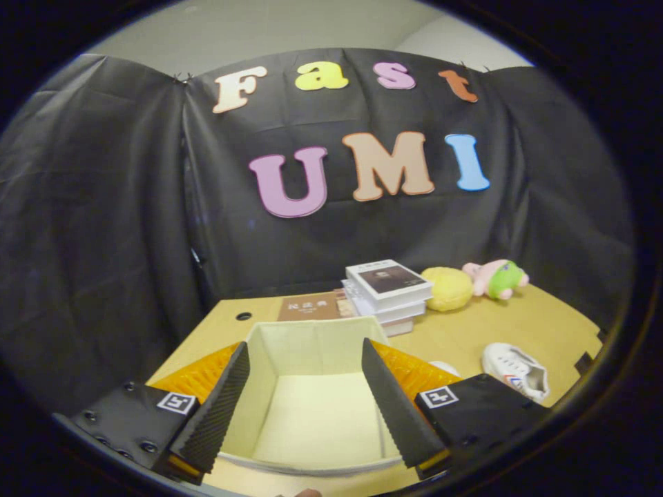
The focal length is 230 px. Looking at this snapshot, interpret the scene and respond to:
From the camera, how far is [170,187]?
0.750m

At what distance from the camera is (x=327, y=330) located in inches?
13.11

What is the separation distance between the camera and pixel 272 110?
0.818 metres

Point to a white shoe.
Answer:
(515,371)

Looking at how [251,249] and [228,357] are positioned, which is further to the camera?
[251,249]

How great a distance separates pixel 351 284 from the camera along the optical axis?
28.11 inches

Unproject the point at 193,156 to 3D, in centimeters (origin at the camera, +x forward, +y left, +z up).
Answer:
(81.6, 61.7, 49.9)

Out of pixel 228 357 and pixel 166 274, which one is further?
pixel 166 274

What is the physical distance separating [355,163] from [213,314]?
889 millimetres

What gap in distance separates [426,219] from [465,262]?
31.2 centimetres

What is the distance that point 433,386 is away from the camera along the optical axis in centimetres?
7.8

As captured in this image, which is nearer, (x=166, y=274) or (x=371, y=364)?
(x=371, y=364)

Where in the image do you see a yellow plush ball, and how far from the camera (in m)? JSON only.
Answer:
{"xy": [448, 289], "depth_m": 0.565}

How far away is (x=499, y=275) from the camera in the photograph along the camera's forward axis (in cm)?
55.9

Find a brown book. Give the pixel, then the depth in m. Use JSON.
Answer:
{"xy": [309, 306], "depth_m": 0.660}

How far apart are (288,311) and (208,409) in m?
0.617

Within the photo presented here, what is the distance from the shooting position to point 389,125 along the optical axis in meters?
0.857

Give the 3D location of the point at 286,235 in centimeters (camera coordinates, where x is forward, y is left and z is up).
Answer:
(95.3, 19.2, 6.4)

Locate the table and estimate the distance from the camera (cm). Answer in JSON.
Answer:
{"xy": [481, 331], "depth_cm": 45.1}

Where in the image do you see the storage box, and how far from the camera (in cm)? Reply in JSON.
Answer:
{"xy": [308, 386], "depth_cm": 33.2}

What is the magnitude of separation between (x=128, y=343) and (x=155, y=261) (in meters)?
0.389

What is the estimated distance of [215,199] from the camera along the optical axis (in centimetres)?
88.1
